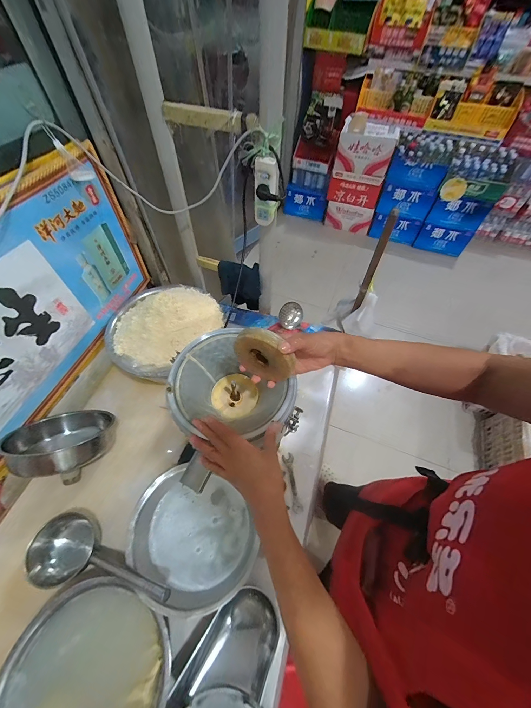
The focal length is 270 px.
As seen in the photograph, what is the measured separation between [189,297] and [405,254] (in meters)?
2.037

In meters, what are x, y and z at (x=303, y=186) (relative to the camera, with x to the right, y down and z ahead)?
(0.325, -1.417, 2.264)

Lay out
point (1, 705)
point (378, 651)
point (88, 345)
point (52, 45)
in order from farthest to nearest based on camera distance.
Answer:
1. point (88, 345)
2. point (52, 45)
3. point (1, 705)
4. point (378, 651)

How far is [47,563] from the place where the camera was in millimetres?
647

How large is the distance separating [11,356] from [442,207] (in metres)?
2.692

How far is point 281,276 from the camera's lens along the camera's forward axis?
85.62 inches

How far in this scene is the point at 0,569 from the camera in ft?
2.227

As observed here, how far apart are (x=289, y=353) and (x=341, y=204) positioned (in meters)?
2.323

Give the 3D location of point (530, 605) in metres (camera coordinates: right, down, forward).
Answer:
(0.178, 0.169, 0.179)

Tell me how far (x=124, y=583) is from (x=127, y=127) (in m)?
1.163

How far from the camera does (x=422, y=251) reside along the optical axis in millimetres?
2248

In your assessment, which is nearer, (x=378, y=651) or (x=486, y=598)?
(x=486, y=598)

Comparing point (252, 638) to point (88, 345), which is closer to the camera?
point (252, 638)

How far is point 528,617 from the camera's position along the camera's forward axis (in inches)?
6.95

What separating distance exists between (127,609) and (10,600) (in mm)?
342

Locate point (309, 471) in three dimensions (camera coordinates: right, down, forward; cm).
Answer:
(13.4, 36.1, 82.2)

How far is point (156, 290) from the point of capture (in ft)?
3.435

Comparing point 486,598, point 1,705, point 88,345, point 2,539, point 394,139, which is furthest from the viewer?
point 394,139

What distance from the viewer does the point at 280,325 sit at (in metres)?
1.102

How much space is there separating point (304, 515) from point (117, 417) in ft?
2.243

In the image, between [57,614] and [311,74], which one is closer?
[57,614]

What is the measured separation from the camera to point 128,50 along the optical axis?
636mm

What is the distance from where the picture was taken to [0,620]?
639 mm
